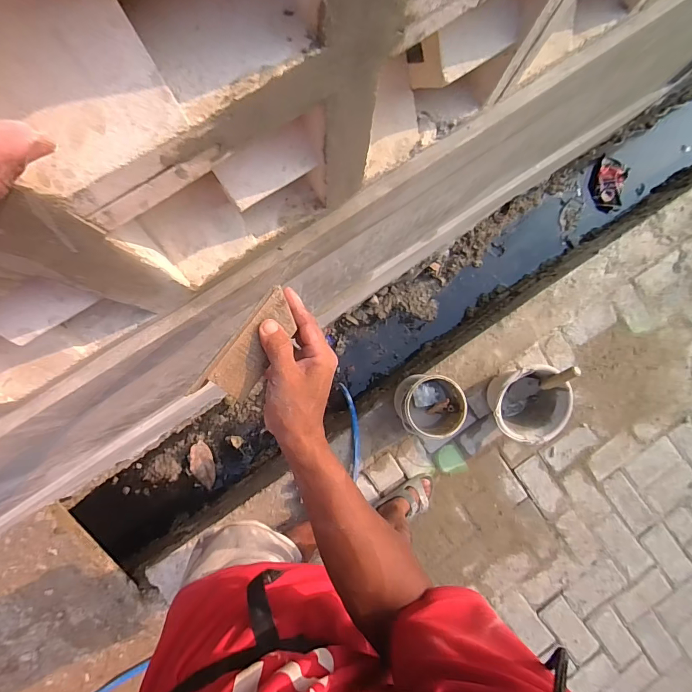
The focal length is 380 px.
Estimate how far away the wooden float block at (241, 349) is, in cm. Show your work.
Opposite edges: (276, 286), (195, 391)
Real span ≈ 12.3 cm
Span in pixels = √((276 - 195)² + (391 - 286)²) = 133 px
Depth = focal length · real span / span in pixels = 380 · 12.3 / 133 = 35.1 cm
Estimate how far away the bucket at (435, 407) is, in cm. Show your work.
Opposite edges: (393, 405), (467, 405)
Real span ≈ 22.9 cm
Span in pixels = 467 - 393 = 74 px
Depth = focal length · real span / span in pixels = 380 · 22.9 / 74 = 117.6 cm
